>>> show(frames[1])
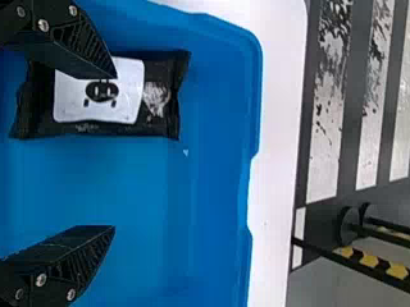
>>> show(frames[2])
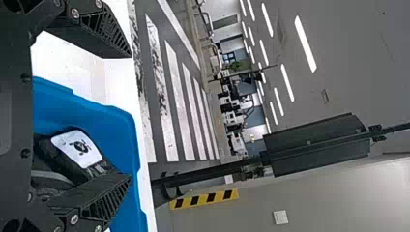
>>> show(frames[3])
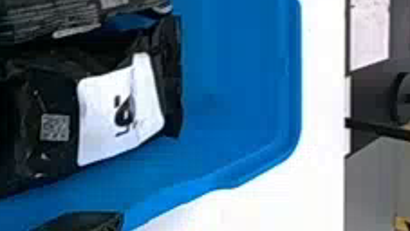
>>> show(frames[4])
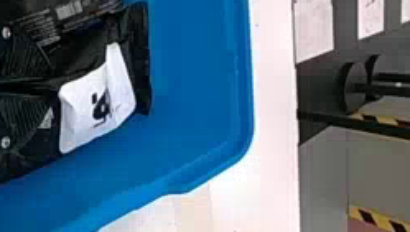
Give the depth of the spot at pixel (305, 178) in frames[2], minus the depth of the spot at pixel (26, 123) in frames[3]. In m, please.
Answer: 1.92 m
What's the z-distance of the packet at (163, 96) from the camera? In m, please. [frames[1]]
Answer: 0.25 m
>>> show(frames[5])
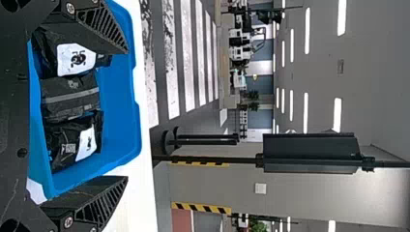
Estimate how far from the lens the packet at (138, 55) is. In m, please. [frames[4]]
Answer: 0.27 m
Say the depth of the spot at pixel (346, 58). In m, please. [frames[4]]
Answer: 2.27 m
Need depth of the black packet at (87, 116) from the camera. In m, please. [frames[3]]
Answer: 0.22 m
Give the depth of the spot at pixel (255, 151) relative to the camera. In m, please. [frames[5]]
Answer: 2.77 m
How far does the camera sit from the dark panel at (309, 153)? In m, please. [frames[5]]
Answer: 1.64 m
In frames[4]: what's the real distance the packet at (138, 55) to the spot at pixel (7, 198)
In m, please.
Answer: 0.13 m
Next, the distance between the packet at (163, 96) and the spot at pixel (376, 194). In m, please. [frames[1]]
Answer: 2.86 m
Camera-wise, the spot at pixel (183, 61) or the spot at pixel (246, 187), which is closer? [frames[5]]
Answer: The spot at pixel (246, 187)
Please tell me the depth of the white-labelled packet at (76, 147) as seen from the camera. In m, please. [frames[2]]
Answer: 0.32 m
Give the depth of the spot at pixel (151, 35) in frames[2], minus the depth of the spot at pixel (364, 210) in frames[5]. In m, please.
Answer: 0.93 m
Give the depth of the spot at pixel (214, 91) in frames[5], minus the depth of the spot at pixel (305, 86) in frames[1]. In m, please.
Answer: 4.25 m
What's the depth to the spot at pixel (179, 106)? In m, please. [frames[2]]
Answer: 3.71 m
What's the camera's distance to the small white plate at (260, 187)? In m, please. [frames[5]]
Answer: 2.48 m
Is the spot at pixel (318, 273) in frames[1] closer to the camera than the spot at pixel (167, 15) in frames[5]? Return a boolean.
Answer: True
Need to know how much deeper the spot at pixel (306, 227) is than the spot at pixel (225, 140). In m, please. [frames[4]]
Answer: 1.96 m
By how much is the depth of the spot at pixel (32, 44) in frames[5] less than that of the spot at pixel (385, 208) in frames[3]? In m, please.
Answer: 2.01 m
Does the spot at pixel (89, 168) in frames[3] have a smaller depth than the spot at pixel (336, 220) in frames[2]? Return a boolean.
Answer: True
